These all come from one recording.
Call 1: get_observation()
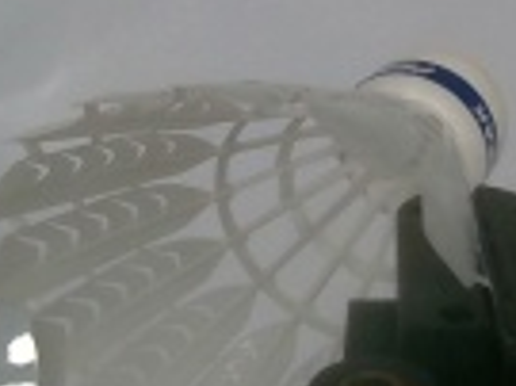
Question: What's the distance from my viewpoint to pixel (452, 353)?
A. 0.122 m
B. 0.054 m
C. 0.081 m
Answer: C. 0.081 m

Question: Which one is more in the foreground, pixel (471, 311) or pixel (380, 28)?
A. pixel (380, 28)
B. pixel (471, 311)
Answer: B. pixel (471, 311)

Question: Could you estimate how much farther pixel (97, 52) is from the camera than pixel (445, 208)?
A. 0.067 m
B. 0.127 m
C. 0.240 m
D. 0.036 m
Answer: C. 0.240 m

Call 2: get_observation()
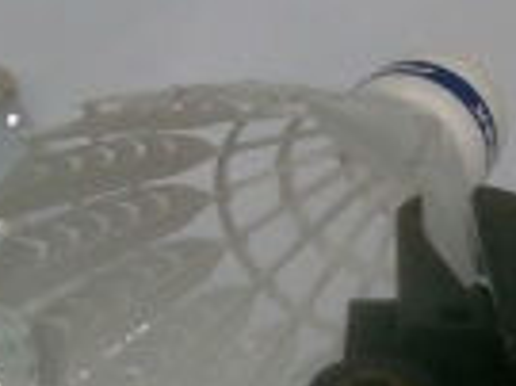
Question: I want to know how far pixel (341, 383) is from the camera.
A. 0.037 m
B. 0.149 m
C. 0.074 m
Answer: C. 0.074 m

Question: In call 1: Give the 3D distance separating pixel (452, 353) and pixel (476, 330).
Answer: 0.003 m

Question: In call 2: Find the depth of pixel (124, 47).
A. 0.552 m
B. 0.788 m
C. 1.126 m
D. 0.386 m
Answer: D. 0.386 m

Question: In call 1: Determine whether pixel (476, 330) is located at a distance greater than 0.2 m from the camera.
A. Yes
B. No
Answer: B. No

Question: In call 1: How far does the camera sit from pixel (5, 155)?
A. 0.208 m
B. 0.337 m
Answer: B. 0.337 m

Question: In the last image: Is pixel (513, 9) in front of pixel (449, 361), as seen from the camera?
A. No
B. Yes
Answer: A. No

